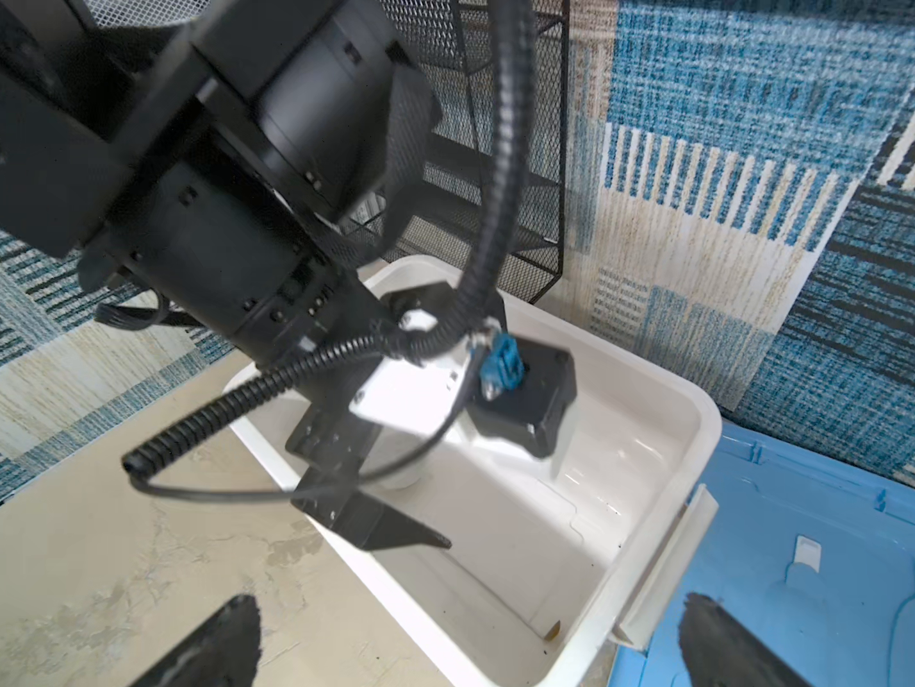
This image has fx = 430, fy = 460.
Camera's view: is leftward or rightward the way to push the blue lid at [885, 623] so it ends up touching the white handle at [646, 607]?
Leftward.
If the photo were rotated 180 degrees, which side of the white handle at [646, 607] would the blue lid at [885, 623] be on, left or right?
Left.
